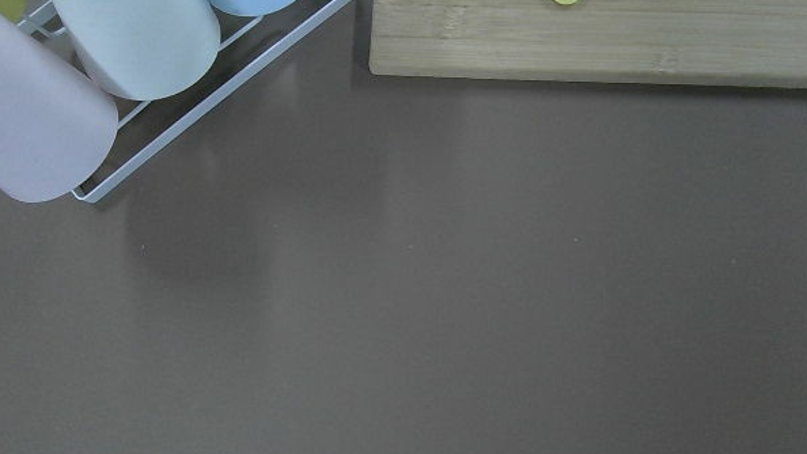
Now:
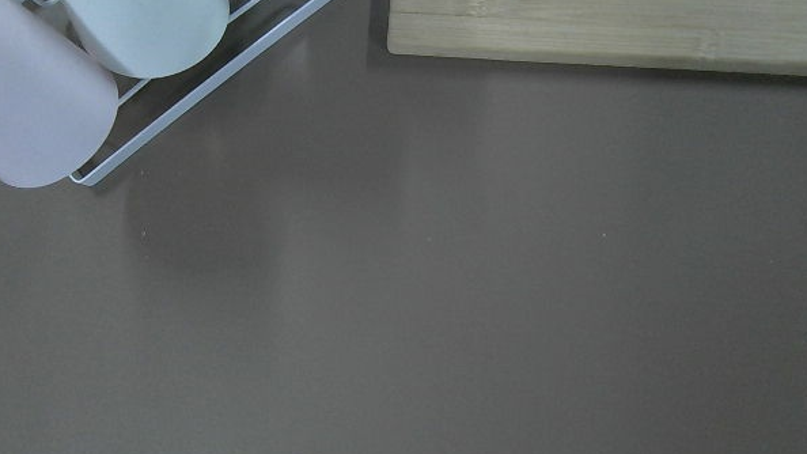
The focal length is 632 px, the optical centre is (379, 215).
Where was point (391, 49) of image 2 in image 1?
[374, 70]
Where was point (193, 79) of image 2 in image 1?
[190, 101]
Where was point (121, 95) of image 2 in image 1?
[122, 117]
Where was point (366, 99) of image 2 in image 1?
[350, 117]
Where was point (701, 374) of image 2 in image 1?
[671, 370]
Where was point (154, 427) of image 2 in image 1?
[153, 430]
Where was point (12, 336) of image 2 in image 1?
[20, 345]
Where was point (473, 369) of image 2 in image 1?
[455, 369]
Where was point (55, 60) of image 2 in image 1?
[60, 85]
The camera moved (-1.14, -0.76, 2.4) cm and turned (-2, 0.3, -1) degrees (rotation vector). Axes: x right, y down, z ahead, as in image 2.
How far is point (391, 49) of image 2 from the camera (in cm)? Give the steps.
Match in image 1: (374, 70)
Lens distortion: small
With the camera's turn undone = (374, 70) rotated by (2, -0.3, 1) degrees = (373, 46)
Disparity in x = 373 - 391 = -18 px
Pixels from centre = 373 - 379 = -6 px
Depth = (focal length * move right - pixels from centre * move ahead) / disparity = (632 * (-1.14) - (-6) * 2.4) / (-18) = (-720.48 - (-14.4)) / (-18) = -706.08 / (-18) = 39.2 cm
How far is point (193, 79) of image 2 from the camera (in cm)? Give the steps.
Match in image 1: (190, 101)
Lens distortion: small
With the camera's turn undone = (190, 101) rotated by (2, -0.3, 1) degrees = (187, 75)
Disparity in x = 187 - 193 = -6 px, too small to triangulate
Depth by eye: about 40.0 cm
